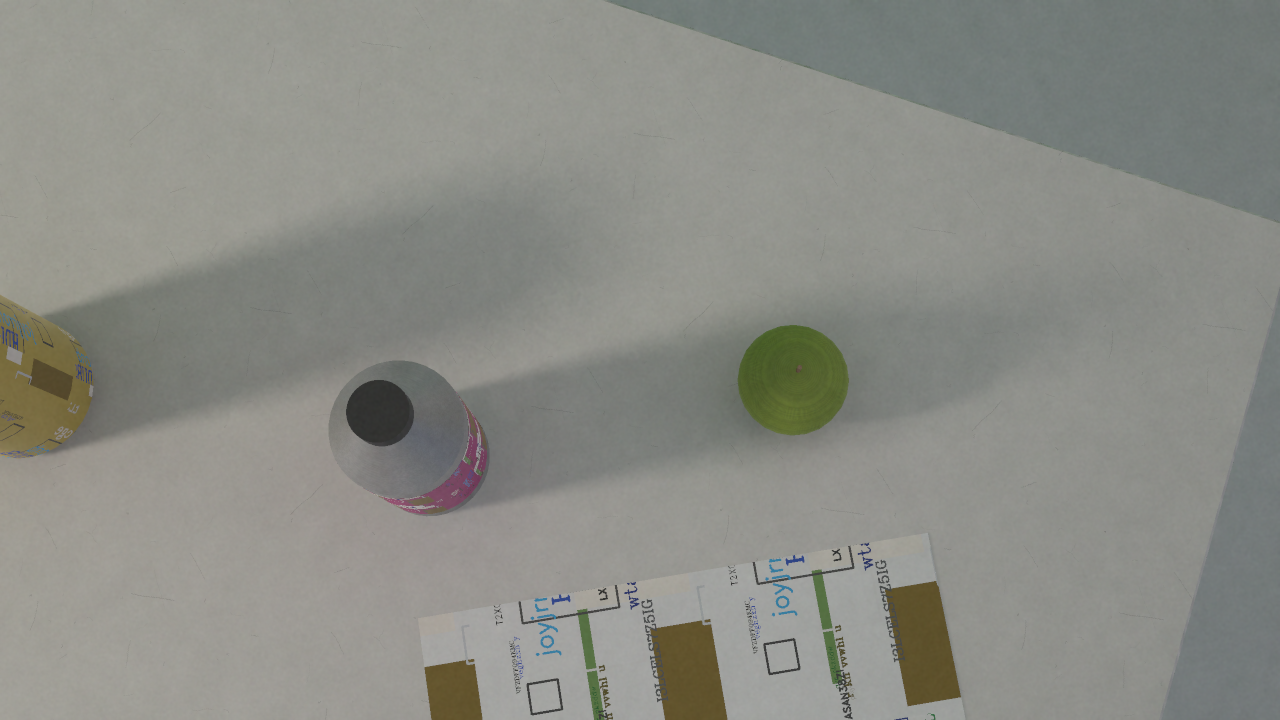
<question>If I'm looking through this camera, how far away is the spot at (1013, 693) in millimetres?</question>
<answer>826 mm</answer>
<question>Find the depth of the bottle at (409, 438). In millimetres, please.</question>
<answer>707 mm</answer>
<question>Find the distance between the spot at (1248, 83) and the camera. In millimetres, please.</question>
<answer>1550 mm</answer>
<question>Could you estimate how far the spot at (85, 173) is from the camera in millimetres?</question>
<answer>889 mm</answer>
<question>What depth would a depth sensor at the camera report for the spot at (376, 339) in millimetres?</question>
<answer>868 mm</answer>
